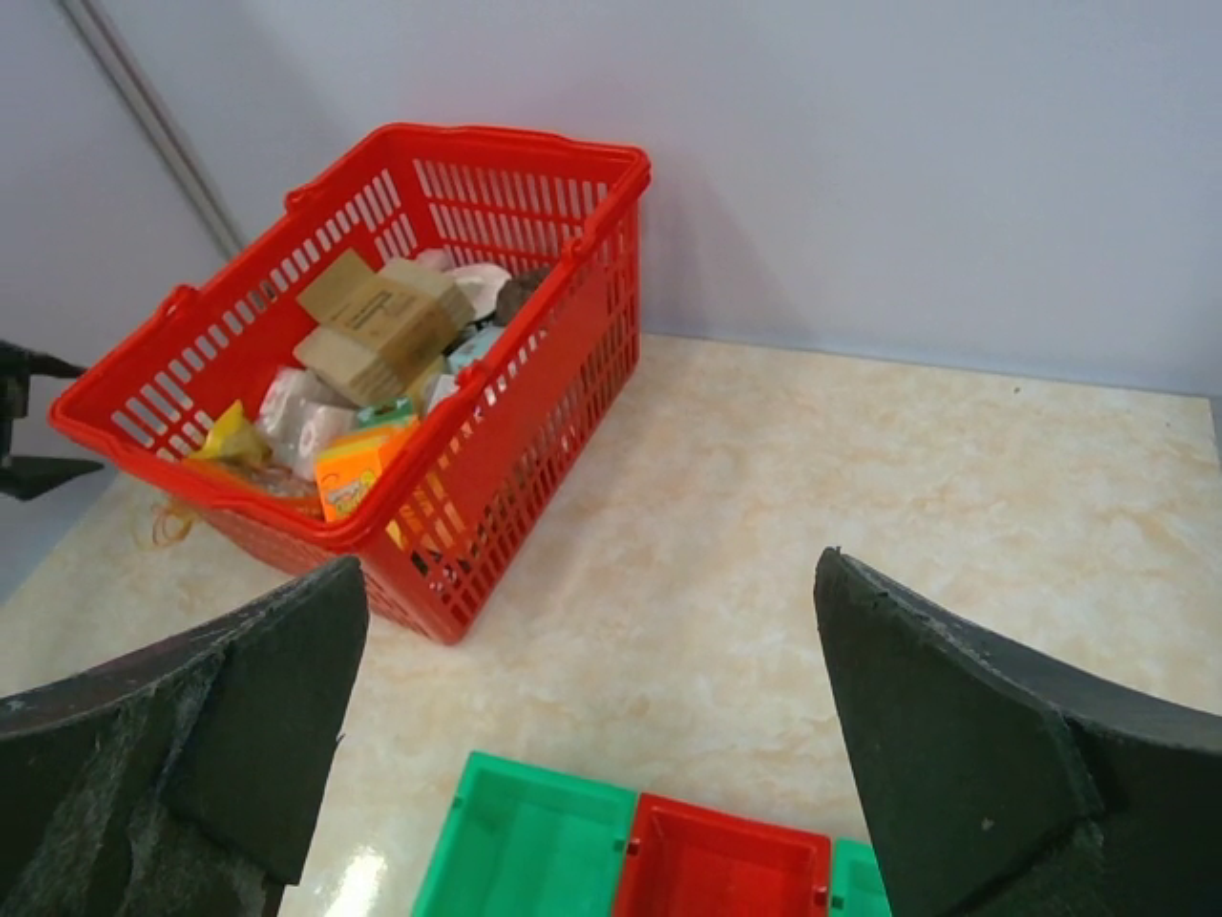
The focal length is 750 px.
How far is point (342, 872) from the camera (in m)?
0.552
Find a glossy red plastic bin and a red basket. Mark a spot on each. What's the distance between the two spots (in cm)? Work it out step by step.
Glossy red plastic bin: at (697, 860), depth ≈ 51.7 cm
Red basket: at (520, 199), depth ≈ 76.0 cm
Gap across the image ≈ 56.6 cm
Depth gap = 76.0 - 51.7 = 24.3 cm
Straight-line distance = √(gap across the image² + depth gap²) = √(56.6² + 24.3²) = 61.6 cm
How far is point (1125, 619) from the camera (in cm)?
57.7
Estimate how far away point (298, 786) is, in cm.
11.3
